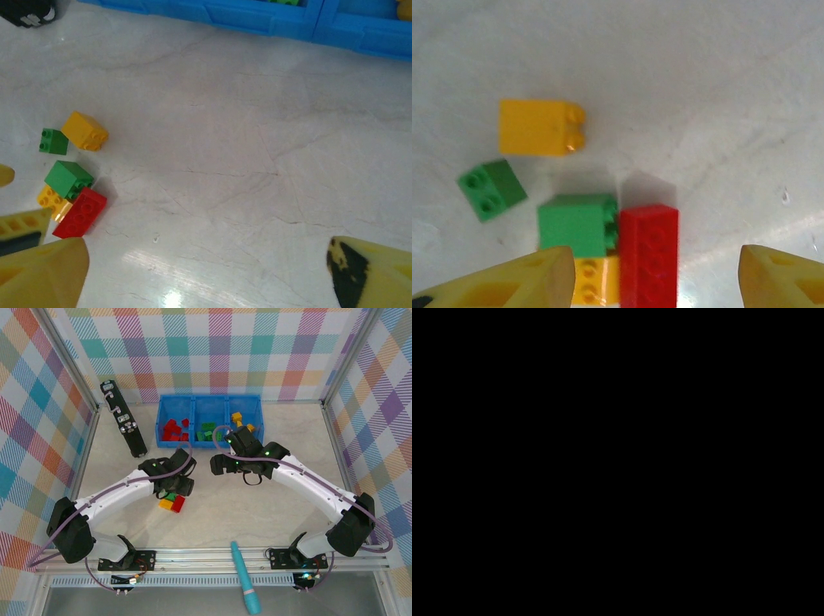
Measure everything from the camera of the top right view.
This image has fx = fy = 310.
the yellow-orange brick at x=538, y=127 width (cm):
3.2
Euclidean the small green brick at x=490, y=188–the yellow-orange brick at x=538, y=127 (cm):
4.8
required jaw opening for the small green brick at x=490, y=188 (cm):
3.1
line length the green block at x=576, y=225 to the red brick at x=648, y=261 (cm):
4.7
